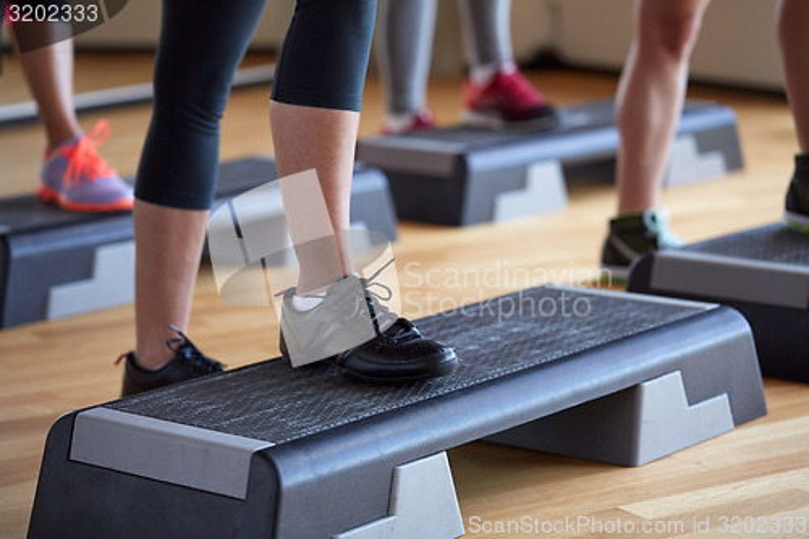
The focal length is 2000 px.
sensor-to-shoe sole at column 81, row 206 distance ... 443 cm
camera depth of the point at column 16, row 450 ... 342 cm
the pink sneaker at column 83, row 177 depth from viewpoint ... 443 cm
